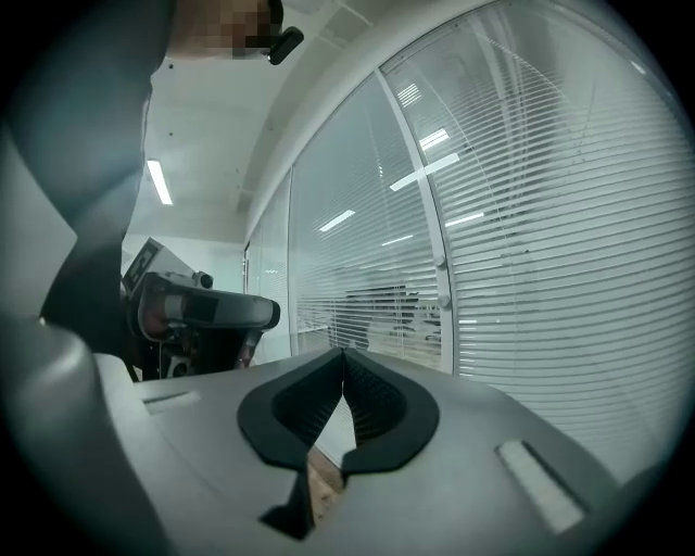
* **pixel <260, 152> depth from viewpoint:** 169.2 centimetres
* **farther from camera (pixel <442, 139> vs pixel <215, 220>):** pixel <215, 220>
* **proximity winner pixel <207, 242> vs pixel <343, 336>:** pixel <343, 336>
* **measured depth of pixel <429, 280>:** 35.7 centimetres
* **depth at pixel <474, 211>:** 28.2 centimetres
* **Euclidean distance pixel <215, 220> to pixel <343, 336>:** 315.7 centimetres
